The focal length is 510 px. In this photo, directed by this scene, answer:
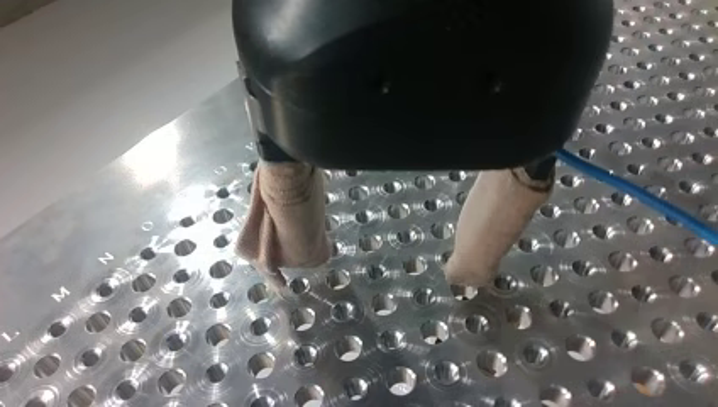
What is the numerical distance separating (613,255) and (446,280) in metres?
0.061

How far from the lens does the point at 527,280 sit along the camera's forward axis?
18.0 cm

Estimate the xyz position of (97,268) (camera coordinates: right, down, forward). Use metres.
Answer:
(-0.103, 0.019, 0.200)

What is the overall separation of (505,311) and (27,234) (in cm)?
19.4

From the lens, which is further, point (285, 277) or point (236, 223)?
point (236, 223)

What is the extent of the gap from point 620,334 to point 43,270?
0.210 meters

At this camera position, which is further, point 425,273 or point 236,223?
point 236,223

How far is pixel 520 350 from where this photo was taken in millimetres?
162

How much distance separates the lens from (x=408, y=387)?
0.514 feet

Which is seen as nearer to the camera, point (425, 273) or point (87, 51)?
point (425, 273)

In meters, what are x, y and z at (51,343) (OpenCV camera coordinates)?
(-0.108, 0.043, 0.178)

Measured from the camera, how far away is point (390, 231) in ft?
0.657

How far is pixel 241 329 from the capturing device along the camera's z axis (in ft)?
0.576

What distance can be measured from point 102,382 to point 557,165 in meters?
0.190

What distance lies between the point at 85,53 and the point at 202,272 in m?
0.213

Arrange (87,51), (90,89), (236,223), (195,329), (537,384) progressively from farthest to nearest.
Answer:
1. (87,51)
2. (90,89)
3. (236,223)
4. (195,329)
5. (537,384)

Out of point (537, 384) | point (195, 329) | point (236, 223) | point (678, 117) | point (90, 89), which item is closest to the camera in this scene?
point (537, 384)

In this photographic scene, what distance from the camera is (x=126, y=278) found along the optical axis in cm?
19.5

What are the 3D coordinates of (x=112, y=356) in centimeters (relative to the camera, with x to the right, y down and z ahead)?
(-8.4, 4.6, 17.2)

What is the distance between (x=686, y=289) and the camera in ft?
0.564

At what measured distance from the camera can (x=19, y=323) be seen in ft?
0.606

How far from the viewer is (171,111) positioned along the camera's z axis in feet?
0.891

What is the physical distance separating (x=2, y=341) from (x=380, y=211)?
0.471ft
